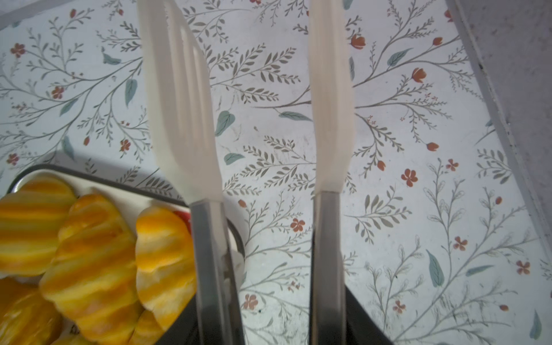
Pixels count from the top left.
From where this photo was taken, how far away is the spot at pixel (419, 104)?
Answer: 21.0 centimeters.
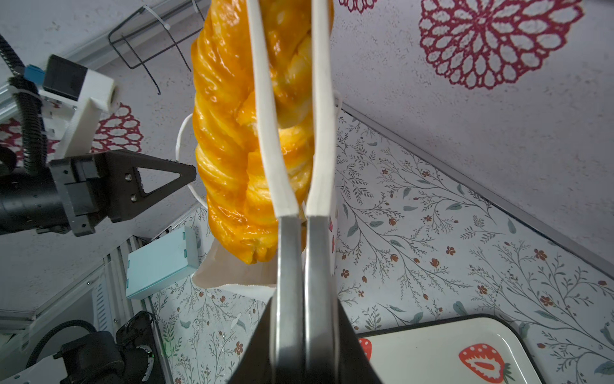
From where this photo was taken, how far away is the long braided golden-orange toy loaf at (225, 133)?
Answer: 12.7 centimeters.
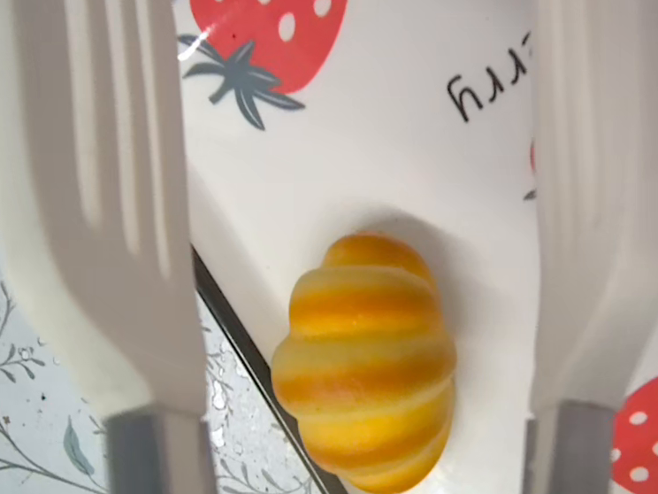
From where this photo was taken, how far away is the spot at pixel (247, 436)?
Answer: 26.4 centimeters.
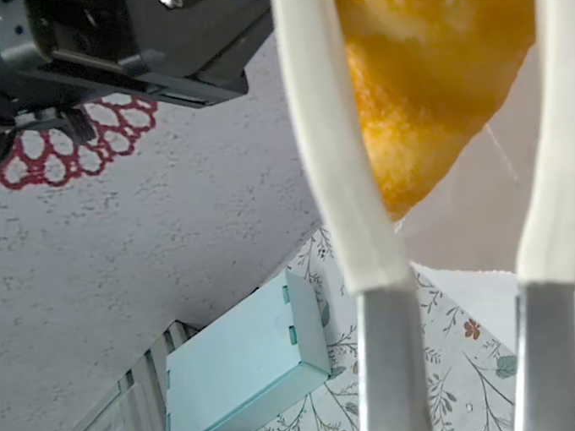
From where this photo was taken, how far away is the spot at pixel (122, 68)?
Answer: 23.3 centimeters.
